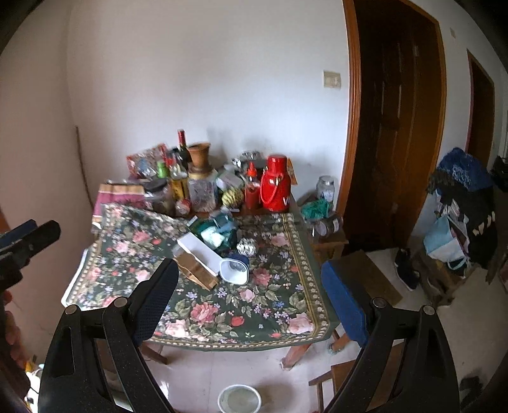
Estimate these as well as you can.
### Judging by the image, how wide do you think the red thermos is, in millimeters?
around 100 mm

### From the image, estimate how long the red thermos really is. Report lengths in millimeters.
around 195 mm

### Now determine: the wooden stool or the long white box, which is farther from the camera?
the wooden stool

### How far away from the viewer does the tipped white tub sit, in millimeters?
around 447 mm

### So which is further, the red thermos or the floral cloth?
the red thermos

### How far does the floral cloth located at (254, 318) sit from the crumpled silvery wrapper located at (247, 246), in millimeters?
around 189 mm

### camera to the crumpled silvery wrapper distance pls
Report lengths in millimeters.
around 503 mm

